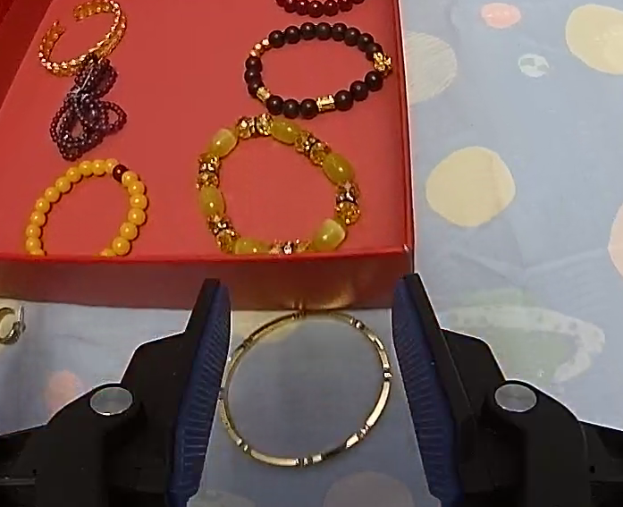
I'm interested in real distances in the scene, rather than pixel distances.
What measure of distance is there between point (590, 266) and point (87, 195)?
0.22m

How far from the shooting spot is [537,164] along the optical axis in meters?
0.21

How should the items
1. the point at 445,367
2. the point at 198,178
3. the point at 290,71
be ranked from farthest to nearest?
the point at 290,71 > the point at 198,178 > the point at 445,367

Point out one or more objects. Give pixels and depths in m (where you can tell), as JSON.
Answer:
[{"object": "small gold ring", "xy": [4, 325]}, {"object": "red box", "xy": [93, 277], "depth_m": 0.186}, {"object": "thin gold bangle", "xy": [378, 384]}]

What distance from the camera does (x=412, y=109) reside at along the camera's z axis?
0.23 m

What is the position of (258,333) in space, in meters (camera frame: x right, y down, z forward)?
(-0.019, 0.030, 0.203)

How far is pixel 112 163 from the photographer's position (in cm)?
24.5

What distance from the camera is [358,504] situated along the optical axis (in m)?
0.17

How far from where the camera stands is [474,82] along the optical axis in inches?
8.97

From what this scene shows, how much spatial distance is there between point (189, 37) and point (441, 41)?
13.6 cm

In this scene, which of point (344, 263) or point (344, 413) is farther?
point (344, 413)

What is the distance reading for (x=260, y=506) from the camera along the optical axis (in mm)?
177

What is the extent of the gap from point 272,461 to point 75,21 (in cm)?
29.0

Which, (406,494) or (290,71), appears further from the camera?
(290,71)

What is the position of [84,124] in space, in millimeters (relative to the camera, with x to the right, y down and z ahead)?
(-115, -62, 257)

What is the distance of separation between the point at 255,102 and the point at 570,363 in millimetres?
176

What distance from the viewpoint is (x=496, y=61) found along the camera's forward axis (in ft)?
0.75

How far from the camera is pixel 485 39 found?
0.24m
